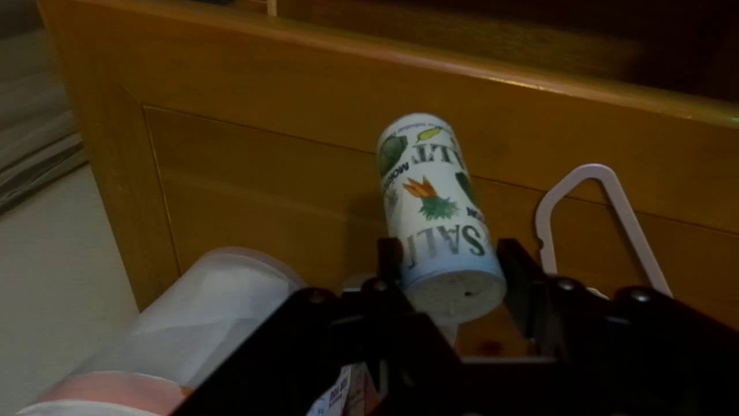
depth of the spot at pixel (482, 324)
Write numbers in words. Eighteen inches.
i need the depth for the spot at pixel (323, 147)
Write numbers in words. Fifteen inches.
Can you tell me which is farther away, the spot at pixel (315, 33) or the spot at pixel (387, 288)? The spot at pixel (315, 33).
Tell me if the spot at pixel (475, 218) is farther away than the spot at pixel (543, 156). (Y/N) N.
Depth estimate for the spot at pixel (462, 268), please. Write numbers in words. Six inches.
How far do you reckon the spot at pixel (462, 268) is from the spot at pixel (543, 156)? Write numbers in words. Nine inches.
